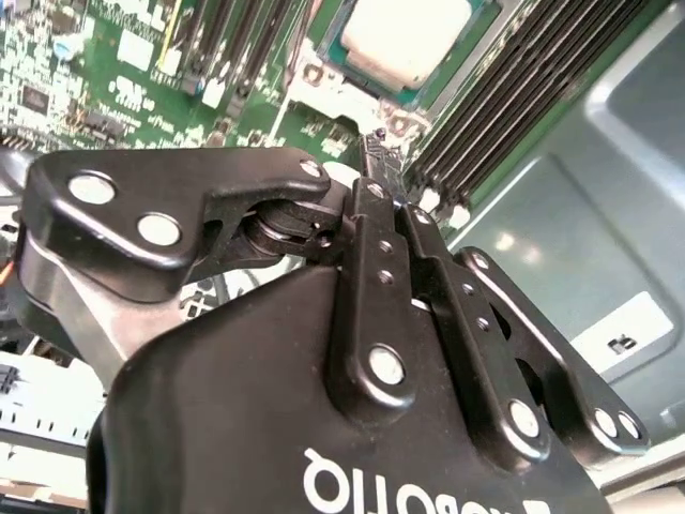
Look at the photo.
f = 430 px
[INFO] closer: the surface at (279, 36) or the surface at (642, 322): The surface at (642, 322)
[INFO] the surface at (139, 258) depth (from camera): 0.067 m
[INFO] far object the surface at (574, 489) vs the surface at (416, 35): The surface at (416, 35)
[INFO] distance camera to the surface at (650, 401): 0.125 m
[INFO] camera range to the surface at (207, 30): 0.173 m
